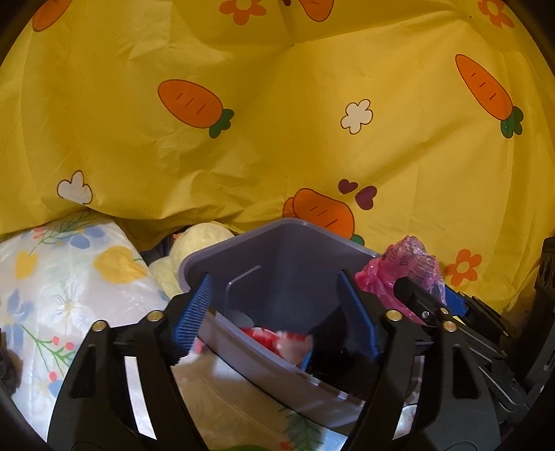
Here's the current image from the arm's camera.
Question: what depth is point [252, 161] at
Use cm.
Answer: Somewhere near 46.1 centimeters.

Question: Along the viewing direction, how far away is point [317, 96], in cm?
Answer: 35.7 centimeters.

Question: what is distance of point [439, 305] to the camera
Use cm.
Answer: Somewhere near 9.7 centimeters.

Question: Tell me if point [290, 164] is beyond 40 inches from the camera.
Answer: no

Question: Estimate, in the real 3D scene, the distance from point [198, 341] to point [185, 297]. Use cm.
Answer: About 13.3 centimeters.

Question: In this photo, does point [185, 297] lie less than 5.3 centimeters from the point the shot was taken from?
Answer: no

